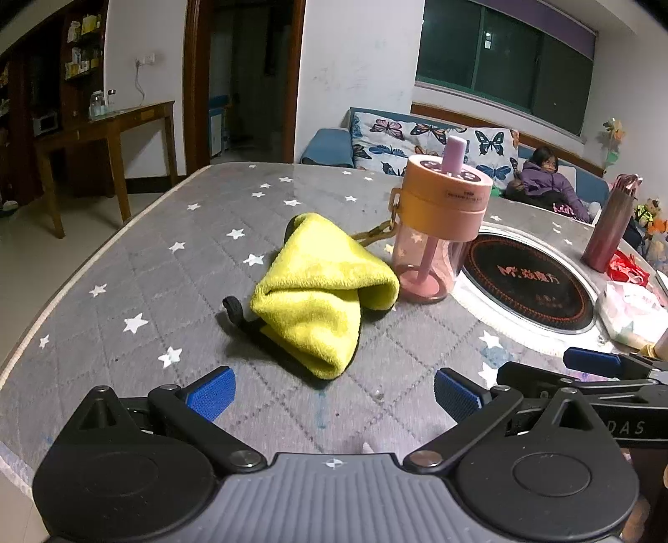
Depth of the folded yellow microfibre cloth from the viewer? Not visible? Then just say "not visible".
22.6 centimetres
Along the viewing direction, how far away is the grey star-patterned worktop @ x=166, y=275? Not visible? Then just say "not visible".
30.1 centimetres
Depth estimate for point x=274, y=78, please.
315.3 centimetres
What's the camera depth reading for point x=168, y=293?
27.8 centimetres
